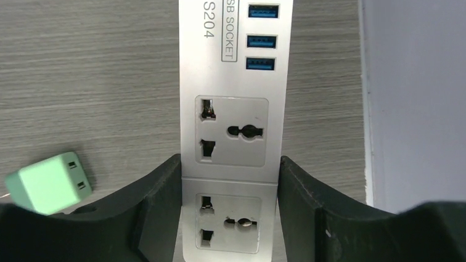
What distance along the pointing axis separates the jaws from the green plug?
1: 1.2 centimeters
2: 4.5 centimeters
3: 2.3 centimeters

1

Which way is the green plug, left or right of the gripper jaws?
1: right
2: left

2

